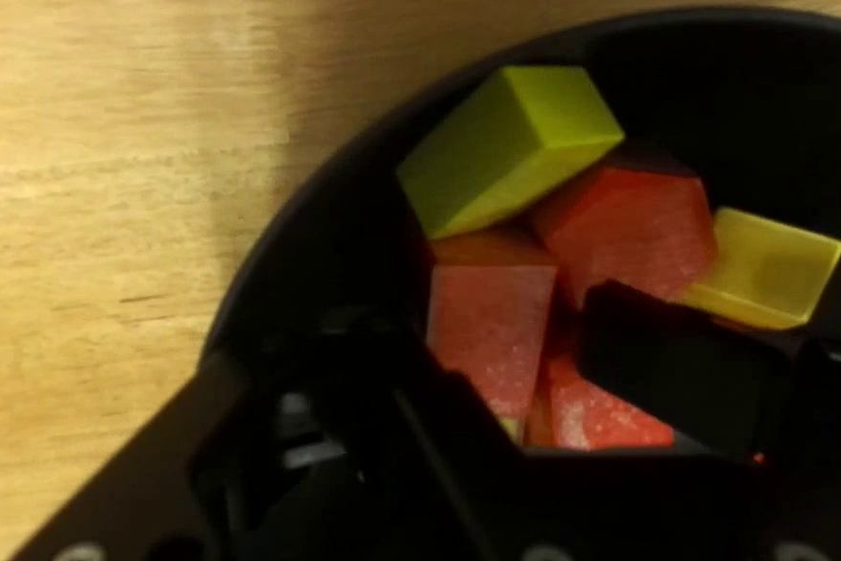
When pixel columns are numbered from the right, which object has the smaller column index, the green block located at [531, 131] or the small yellow block located at [761, 286]?
The small yellow block.
If this shot were displayed unmirrored, unlike a selfie preview, is the green block located at [531, 131] on the right or left of the small yellow block located at [761, 286]?
Left.
